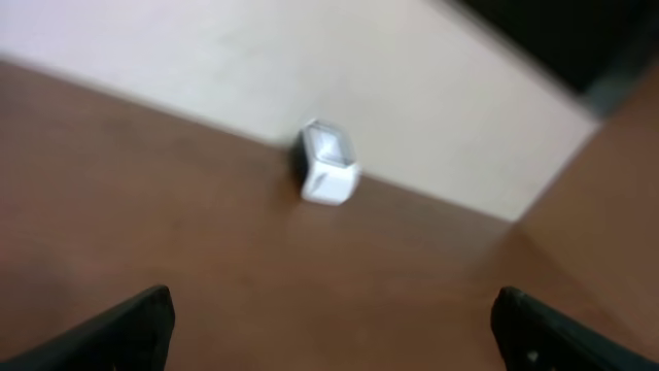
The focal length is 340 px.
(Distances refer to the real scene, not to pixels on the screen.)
I'm wondering how far the point at (308, 111) is from the point at (221, 263).
36.8 cm
I'm wondering how far the point at (44, 334) is from the point at (252, 248).
19.3 cm
I'm wondering how far the point at (93, 79) is from the point at (618, 316).
118.8 cm
With the point at (221, 263) as zero, what's the depth of the point at (308, 111)?
28.8 cm
Would you say the point at (252, 248) lies more than 78 cm from where the camera is?
No
